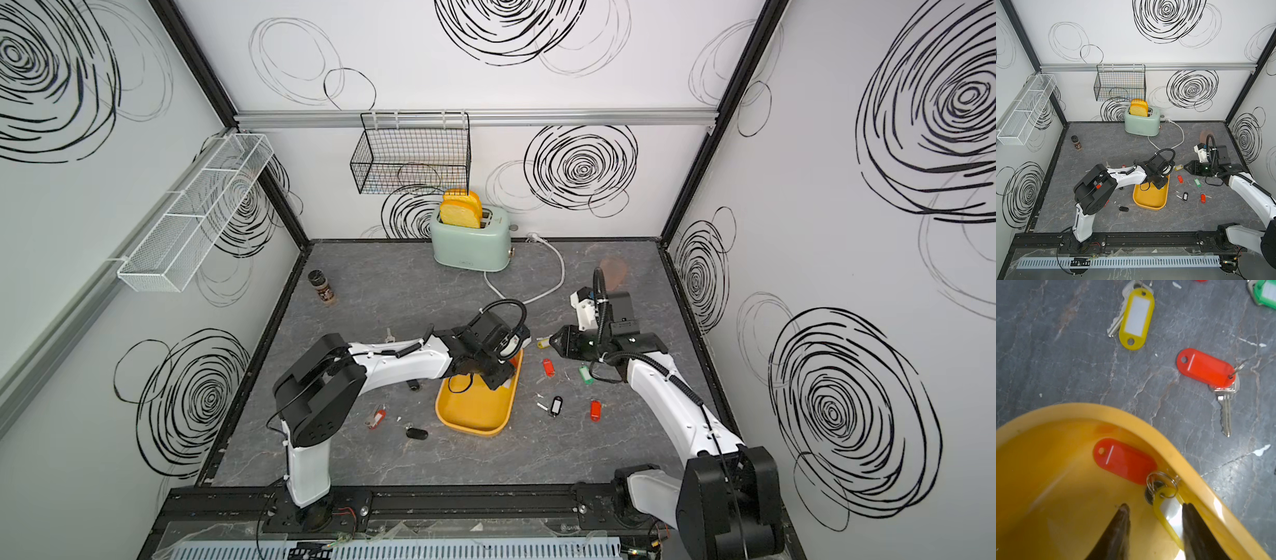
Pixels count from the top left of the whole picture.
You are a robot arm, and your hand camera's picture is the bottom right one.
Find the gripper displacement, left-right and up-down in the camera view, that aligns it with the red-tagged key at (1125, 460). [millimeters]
23 left; 12 up
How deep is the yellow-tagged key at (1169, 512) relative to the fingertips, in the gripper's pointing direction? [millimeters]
11
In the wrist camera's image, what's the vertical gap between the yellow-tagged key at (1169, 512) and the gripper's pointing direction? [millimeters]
19 down
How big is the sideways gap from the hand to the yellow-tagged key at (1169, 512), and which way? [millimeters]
10 right
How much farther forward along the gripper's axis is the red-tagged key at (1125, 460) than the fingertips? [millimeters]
29
